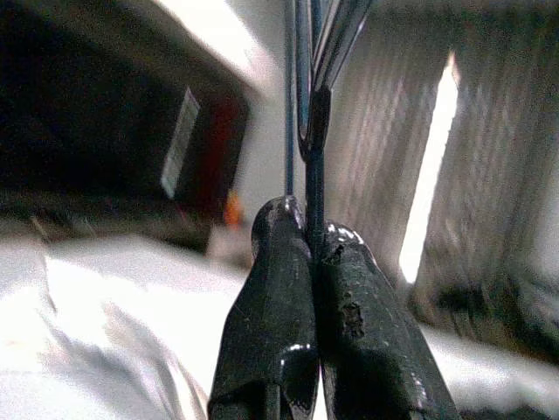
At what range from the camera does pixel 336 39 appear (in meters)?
0.070

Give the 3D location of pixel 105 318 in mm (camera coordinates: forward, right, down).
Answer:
(421, -207, 133)

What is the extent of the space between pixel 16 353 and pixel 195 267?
1.664ft

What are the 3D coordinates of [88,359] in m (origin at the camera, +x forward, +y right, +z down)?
(0.386, -0.208, 0.167)

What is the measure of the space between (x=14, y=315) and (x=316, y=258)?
478 millimetres

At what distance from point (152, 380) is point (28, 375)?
0.118 meters

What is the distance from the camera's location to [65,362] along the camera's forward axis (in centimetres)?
37.6

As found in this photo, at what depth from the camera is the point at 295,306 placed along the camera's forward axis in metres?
0.059

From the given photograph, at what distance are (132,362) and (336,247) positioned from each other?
38.3 centimetres

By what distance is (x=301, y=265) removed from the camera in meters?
0.069

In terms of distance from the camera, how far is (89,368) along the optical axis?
372 mm

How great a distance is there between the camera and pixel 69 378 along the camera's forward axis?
356 millimetres

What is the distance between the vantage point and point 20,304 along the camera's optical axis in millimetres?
431

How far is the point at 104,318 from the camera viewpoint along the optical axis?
1.381 feet

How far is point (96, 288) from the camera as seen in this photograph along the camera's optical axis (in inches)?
17.88

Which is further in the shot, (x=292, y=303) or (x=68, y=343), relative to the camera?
(x=68, y=343)

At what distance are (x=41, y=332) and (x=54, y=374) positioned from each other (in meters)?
0.068

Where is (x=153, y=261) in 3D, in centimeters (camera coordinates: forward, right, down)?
(86.2, -30.6, 13.4)

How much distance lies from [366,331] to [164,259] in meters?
0.883
